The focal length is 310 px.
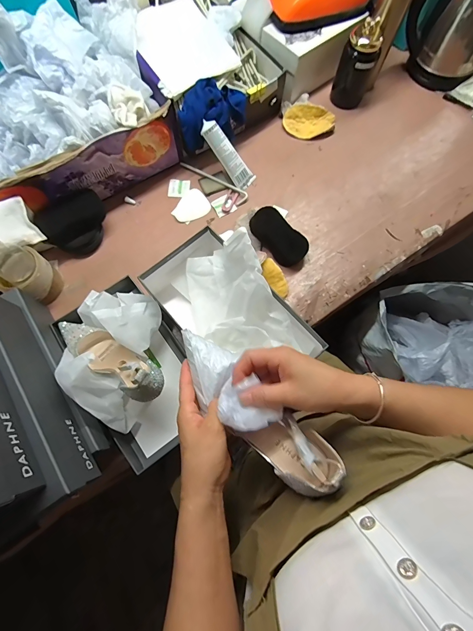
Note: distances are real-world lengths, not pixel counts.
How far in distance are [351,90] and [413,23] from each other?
0.198 m

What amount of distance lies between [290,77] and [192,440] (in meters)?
0.765

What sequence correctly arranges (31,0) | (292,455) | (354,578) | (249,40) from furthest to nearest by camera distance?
(249,40)
(31,0)
(292,455)
(354,578)

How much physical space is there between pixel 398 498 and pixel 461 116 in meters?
0.879

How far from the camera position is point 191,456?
32.9 cm

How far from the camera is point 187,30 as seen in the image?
711mm

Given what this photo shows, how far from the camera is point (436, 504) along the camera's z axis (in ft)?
0.720

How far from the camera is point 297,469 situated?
319 mm

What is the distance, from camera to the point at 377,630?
0.178m

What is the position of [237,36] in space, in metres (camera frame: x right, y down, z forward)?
(0.003, -0.633, 0.697)

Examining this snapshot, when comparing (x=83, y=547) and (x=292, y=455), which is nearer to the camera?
(x=292, y=455)

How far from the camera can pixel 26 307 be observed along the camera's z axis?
1.632ft

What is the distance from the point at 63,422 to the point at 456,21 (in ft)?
3.637

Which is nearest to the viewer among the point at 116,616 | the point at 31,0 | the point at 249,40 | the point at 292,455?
the point at 292,455

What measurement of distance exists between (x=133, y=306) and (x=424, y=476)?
43.6cm

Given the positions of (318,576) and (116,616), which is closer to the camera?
(318,576)

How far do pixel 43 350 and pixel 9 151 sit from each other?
0.361 metres

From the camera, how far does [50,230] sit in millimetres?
563

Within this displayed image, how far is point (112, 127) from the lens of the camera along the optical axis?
54.4 cm

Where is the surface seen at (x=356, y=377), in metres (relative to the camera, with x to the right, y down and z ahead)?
(0.129, 0.067, 0.330)

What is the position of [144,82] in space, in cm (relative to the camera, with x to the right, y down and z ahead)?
(-17.0, -43.1, 57.0)

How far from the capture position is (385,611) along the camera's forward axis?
0.604 feet

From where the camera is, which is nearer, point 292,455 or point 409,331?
point 292,455
